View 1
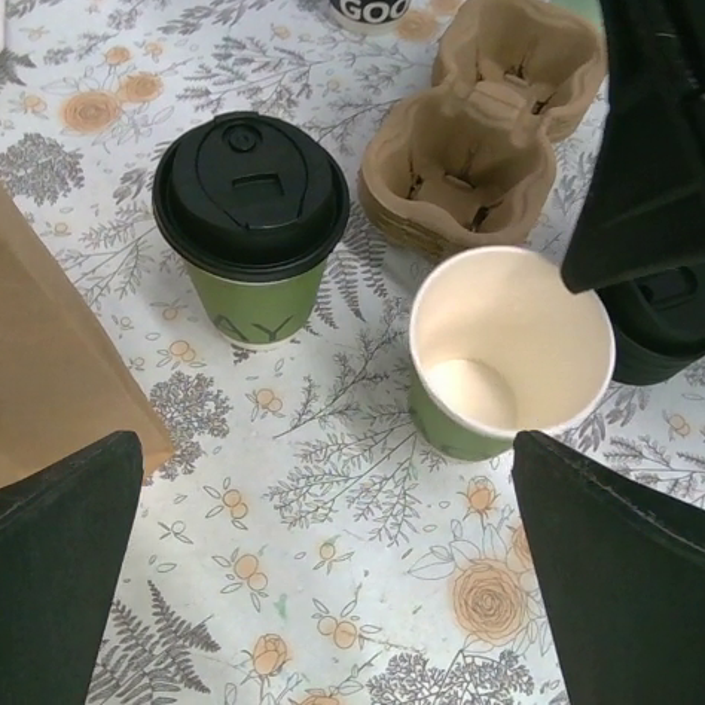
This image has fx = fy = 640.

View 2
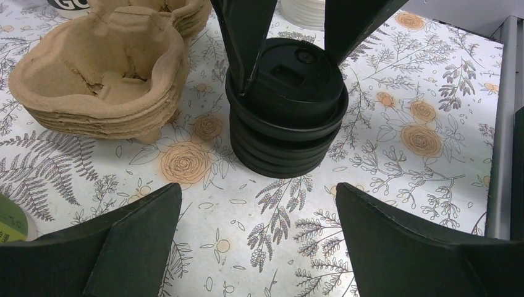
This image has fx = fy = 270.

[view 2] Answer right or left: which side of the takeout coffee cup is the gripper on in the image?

right

